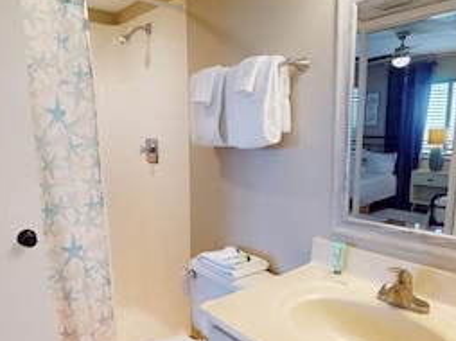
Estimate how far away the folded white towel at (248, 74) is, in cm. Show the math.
Edge pixels: (229, 69), (267, 69)
True size ≈ 14.6 cm
Size in pixels = 267 − 229 = 38 px
Focal length ≈ 390 px
Distance from the camera = focal length × true size ÷ size in pixels = 390 × 14.6 ÷ 38 = 149.8 cm
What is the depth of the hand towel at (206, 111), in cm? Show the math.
Edge pixels: (209, 67), (206, 146)
True size ≈ 35.3 cm
Size in pixels = √((209 − 206)² + (146 − 67)²) = 79 px
Distance from the camera = focal length × true size ÷ size in pixels = 390 × 35.3 ÷ 79 = 174.3 cm
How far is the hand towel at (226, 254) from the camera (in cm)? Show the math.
Edge pixels: (197, 255), (250, 256)
True size ≈ 24.0 cm
Size in pixels = √((250 − 197)² + (256 − 255)²) = 53 px
Distance from the camera = focal length × true size ÷ size in pixels = 390 × 24.0 ÷ 53 = 176.6 cm
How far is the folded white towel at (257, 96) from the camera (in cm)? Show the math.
Edge pixels: (257, 56), (257, 148)
True size ≈ 35.7 cm
Size in pixels = 148 − 56 = 92 px
Distance from the camera = focal length × true size ÷ size in pixels = 390 × 35.7 ÷ 92 = 151.3 cm
